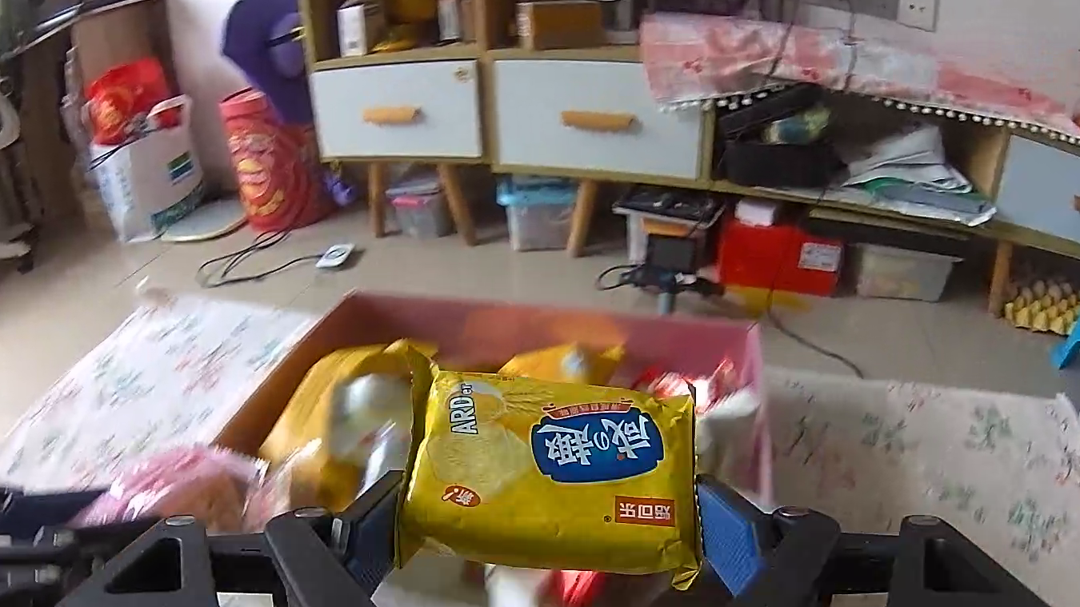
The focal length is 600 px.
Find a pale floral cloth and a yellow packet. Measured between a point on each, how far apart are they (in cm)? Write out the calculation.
Pale floral cloth: at (1009, 467), depth: about 27.2 cm
Yellow packet: at (529, 470), depth: about 12.7 cm
Offset in the image plane: about 27.9 cm
Depth offset = 27.2 - 12.7 = 14.5 cm
Straight-line distance = sqrt(offset in the image plane^2 + depth offset^2) = sqrt(27.9^2 + 14.5^2) = 31.4 cm
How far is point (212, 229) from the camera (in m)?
1.35
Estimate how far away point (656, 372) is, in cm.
33.6
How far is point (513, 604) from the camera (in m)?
0.18
